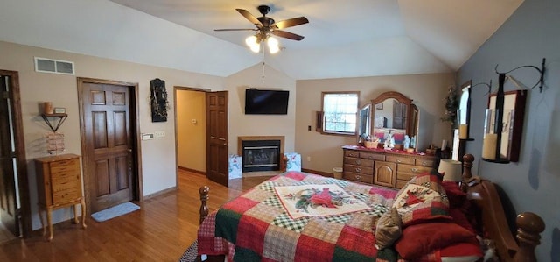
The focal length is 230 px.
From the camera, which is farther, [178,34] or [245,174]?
[245,174]

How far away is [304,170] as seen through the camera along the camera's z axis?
582 centimetres

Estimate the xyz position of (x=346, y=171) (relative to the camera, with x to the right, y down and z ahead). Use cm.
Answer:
(132, 81, 469)

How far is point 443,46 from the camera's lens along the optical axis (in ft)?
9.88

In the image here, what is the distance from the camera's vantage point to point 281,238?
1692mm

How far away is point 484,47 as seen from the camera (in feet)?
7.22

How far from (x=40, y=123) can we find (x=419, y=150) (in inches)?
226

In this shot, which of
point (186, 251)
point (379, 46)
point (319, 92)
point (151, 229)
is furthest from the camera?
point (319, 92)

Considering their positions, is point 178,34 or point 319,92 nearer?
point 178,34

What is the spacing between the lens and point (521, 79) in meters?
1.44

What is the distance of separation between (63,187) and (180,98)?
3.17 metres

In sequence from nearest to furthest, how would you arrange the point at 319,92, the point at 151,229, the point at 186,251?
the point at 186,251 → the point at 151,229 → the point at 319,92

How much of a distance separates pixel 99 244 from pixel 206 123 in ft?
9.39

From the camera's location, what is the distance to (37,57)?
280 cm

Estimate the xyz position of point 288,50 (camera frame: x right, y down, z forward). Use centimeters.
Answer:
(17, -161, 468)

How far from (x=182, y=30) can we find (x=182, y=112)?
8.52 feet

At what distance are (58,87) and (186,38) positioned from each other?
5.88 ft

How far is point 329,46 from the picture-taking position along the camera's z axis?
422 centimetres

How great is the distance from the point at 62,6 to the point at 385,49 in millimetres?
4333

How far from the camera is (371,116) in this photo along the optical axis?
15.7 feet

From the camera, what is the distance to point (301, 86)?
18.5ft

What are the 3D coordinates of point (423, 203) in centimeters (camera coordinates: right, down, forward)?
(102, 52, 167)
